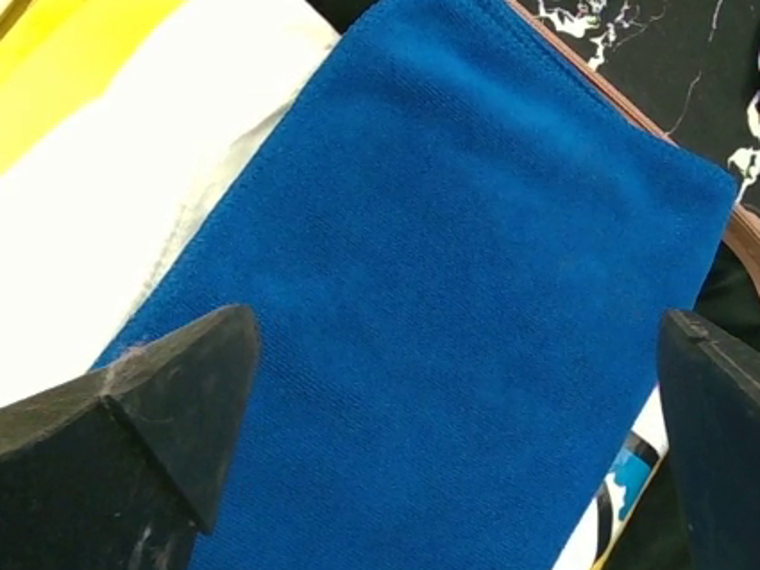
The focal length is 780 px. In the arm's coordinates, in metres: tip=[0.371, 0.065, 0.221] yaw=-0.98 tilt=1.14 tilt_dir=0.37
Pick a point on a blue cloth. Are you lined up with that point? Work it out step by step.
Blue cloth: at (446, 297)
Where the gripper would land if lowered vertically: (331, 353)
Offset right in the image ≈ 0.035 m
Offset up in the image ≈ 0.018 m
Image right, in the arm's axes = (cos(yaw), sin(yaw)) = (cos(-0.98), sin(-0.98)) = (0.557, -0.830)
Image up, in the arm's axes = (-sin(yaw), cos(yaw)) = (0.830, 0.557)
Move = offset right * image right + offset up * image up = 0.035 * (0.557, -0.830) + 0.018 * (0.830, 0.557) = (0.034, -0.019) m
New position = tip + move = (0.371, 0.065) + (0.034, -0.019) = (0.405, 0.046) m
Length of the move = sqrt(0.034^2 + (-0.019)^2) = 0.039 m
Lined up (within 0.02 m)? 0.039 >= 0.02, so no
